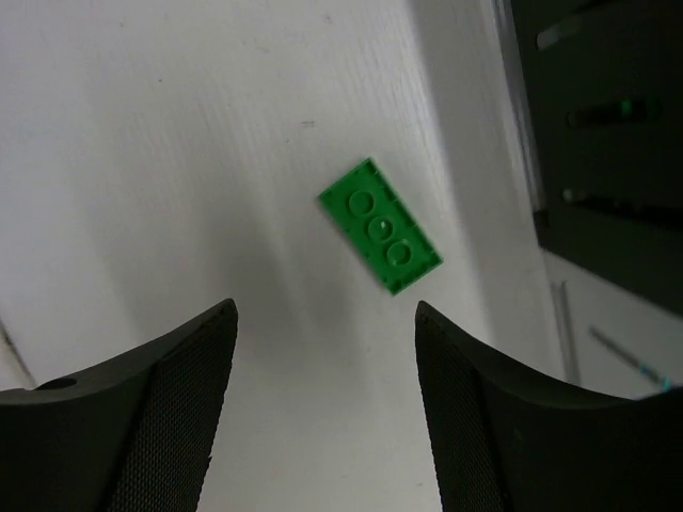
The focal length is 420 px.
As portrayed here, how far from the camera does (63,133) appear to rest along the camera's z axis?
20.9 centimetres

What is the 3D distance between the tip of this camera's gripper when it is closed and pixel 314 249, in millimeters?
76

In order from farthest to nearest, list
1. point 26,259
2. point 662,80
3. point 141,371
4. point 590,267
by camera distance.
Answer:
point 26,259
point 590,267
point 662,80
point 141,371

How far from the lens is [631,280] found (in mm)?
145

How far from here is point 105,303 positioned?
9.14 inches

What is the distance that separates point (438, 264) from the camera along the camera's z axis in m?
0.211

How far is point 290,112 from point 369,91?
4.0 cm

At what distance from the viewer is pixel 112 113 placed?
0.676 ft

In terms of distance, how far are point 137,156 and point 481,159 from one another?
17.4 centimetres

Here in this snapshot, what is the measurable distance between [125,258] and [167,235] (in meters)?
0.028

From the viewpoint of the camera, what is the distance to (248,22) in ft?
0.637

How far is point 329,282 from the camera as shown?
226 mm

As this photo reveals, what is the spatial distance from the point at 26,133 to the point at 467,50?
222 mm

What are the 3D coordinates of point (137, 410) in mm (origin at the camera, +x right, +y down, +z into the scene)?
(-38, 27, 77)

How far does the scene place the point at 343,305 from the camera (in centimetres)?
22.9

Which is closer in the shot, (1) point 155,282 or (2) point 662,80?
(2) point 662,80

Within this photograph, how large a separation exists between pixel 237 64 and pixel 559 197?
161 millimetres

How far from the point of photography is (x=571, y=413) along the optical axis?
0.155ft

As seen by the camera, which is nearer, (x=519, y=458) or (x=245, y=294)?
(x=519, y=458)

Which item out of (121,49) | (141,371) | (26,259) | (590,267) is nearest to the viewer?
(141,371)

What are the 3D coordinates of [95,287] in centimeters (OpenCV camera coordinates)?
(-13.7, 1.4, 23.0)

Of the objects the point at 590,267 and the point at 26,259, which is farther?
the point at 26,259

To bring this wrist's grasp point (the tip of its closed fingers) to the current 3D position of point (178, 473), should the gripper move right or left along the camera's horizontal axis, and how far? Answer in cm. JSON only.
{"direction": "left", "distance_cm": 3.2}

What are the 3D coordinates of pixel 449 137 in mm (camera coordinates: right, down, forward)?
(53, -62, 205)

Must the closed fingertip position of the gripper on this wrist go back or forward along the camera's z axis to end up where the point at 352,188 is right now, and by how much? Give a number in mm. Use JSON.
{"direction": "forward", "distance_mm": 55}

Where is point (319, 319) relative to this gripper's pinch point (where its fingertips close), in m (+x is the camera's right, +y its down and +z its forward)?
(-0.006, 0.015, 0.083)

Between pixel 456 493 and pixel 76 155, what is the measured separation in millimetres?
227
